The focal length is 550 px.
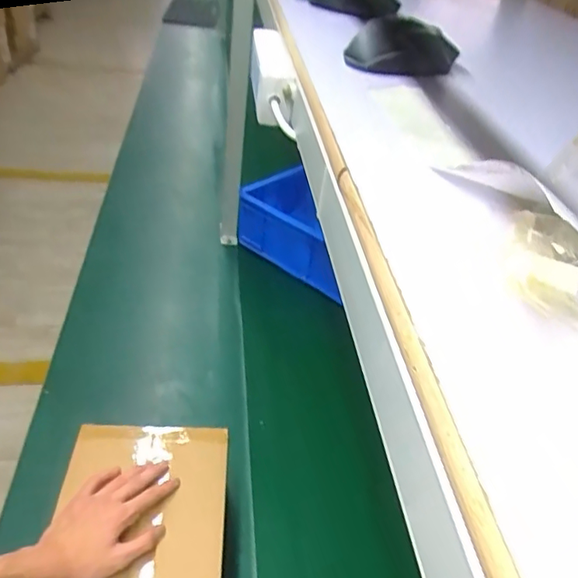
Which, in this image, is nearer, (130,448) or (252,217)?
(130,448)

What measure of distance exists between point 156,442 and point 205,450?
0.064 meters

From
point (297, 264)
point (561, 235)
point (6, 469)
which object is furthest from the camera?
point (6, 469)

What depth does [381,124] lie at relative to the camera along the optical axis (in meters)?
0.408

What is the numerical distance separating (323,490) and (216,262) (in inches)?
23.07

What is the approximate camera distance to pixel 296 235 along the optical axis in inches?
46.25

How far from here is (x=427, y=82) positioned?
50.6cm

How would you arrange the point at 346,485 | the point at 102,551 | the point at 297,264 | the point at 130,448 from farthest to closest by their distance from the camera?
the point at 297,264 > the point at 346,485 > the point at 130,448 > the point at 102,551

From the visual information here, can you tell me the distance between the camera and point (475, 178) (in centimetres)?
30.9

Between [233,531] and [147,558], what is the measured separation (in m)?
0.154

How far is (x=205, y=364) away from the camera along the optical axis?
94.4 centimetres

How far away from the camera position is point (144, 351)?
0.991m

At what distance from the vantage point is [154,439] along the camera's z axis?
2.333 ft

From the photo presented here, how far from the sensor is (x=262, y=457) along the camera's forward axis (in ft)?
3.021

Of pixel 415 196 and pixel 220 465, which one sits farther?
pixel 220 465

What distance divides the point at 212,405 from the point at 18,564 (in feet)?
1.323

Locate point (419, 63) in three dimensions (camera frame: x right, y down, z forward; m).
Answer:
(0.116, -0.200, 0.486)

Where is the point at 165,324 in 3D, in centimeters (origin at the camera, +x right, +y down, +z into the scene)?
(-23.7, 6.8, 104.6)

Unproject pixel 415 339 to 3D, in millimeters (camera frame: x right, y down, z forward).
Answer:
(51, 20, 219)

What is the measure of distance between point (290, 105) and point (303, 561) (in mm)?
692

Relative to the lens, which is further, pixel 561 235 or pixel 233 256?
pixel 233 256

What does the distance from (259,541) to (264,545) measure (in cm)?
1.1

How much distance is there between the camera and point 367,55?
483mm
